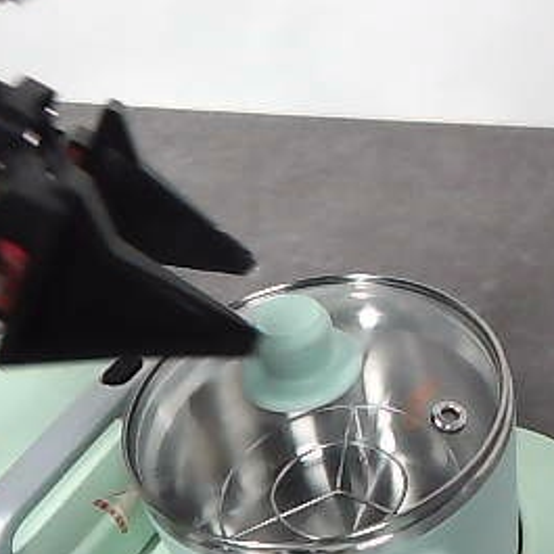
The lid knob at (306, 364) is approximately 0.04 m in width.
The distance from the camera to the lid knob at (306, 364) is 0.36 m.
